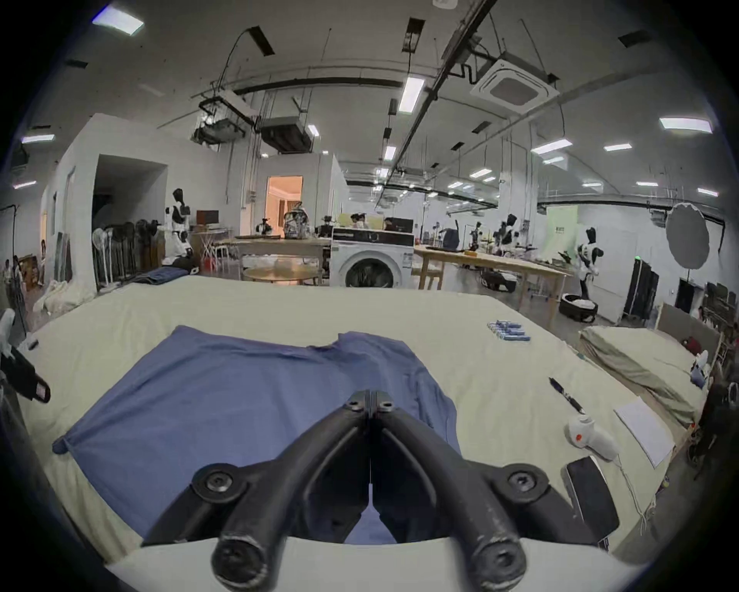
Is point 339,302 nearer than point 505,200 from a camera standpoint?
Yes

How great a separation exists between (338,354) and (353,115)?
288.76 inches

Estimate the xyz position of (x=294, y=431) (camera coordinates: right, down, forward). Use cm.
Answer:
(-11.2, 20.2, 27.5)

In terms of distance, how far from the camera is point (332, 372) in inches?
16.54

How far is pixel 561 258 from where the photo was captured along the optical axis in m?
3.393

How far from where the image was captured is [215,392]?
0.309 m

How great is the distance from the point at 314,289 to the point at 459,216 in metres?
7.486

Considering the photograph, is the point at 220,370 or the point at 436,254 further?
the point at 436,254

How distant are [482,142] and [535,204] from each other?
261.2 cm

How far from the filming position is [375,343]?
479mm

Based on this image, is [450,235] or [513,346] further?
[450,235]

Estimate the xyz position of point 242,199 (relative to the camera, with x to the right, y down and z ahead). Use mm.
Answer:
(-3534, -2684, 5047)

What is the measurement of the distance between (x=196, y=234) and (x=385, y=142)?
19.719ft

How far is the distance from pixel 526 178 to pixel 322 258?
6784 millimetres

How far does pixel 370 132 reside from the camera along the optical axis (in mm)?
5687

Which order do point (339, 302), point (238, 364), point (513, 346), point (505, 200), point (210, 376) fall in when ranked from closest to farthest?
1. point (210, 376)
2. point (238, 364)
3. point (513, 346)
4. point (339, 302)
5. point (505, 200)

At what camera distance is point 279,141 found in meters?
4.468

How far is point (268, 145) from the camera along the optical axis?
17.340 ft

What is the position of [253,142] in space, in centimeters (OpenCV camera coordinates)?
(-335.8, -443.0, 471.3)

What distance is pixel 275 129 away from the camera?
13.020ft

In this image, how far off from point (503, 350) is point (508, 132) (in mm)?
7319

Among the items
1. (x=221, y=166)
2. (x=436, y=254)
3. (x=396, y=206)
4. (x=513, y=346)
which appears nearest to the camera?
(x=513, y=346)

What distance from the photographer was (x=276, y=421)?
28.6 centimetres
